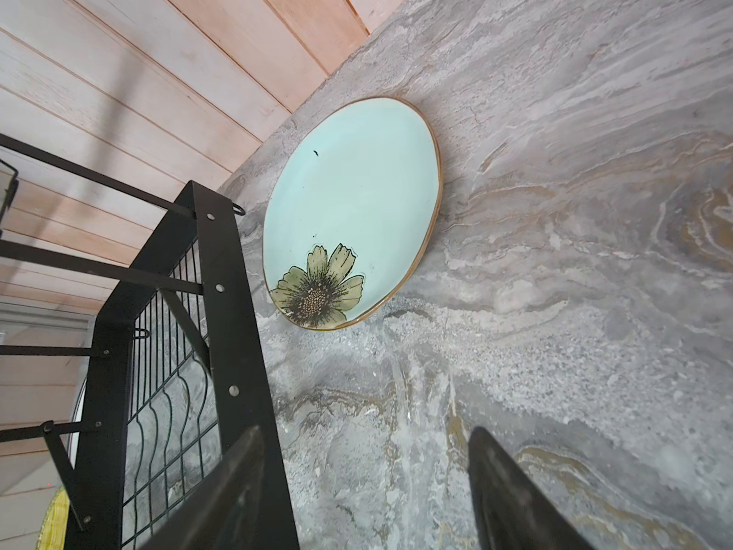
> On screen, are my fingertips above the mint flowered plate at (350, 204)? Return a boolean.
False
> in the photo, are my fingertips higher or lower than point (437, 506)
Higher
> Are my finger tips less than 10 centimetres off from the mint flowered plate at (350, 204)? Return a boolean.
False
